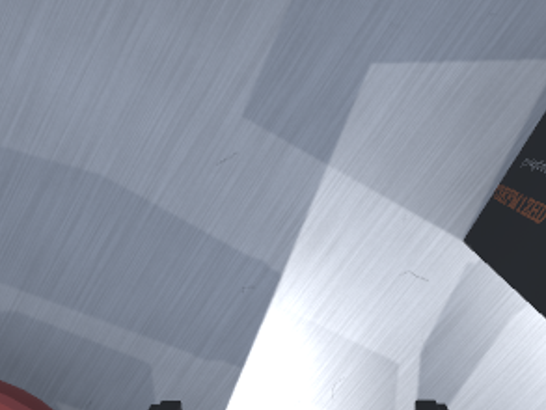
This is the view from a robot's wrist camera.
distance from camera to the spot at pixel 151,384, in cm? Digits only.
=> 14.3
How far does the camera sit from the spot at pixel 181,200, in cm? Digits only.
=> 13.0
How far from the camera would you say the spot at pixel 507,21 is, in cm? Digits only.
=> 11.7
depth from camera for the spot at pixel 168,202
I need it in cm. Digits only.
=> 13.0
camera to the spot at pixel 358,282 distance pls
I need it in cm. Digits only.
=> 13.2
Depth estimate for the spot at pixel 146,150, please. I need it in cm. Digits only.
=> 12.8
